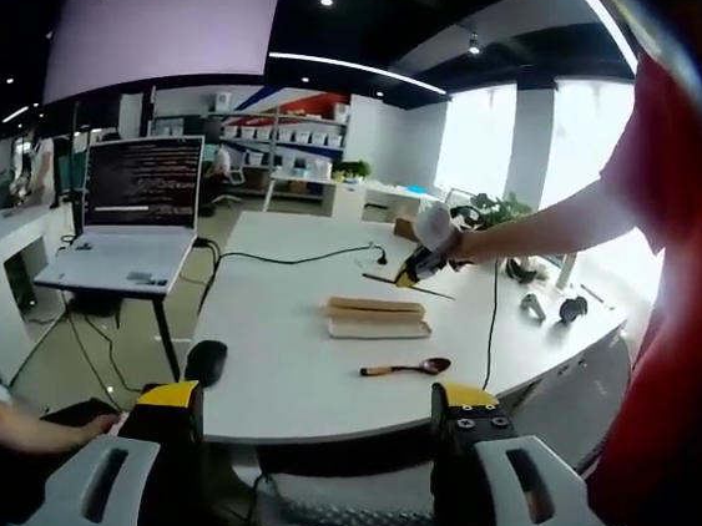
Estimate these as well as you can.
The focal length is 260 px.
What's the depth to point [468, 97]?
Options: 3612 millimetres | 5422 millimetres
3612 millimetres
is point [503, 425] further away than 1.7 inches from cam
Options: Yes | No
Yes
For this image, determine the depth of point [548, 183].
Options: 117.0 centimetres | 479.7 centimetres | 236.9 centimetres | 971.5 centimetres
236.9 centimetres
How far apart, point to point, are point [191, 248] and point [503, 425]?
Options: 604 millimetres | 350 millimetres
604 millimetres
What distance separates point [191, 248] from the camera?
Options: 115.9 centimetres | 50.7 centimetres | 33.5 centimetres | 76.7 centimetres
50.7 centimetres
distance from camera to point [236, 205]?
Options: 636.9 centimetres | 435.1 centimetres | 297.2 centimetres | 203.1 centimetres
435.1 centimetres
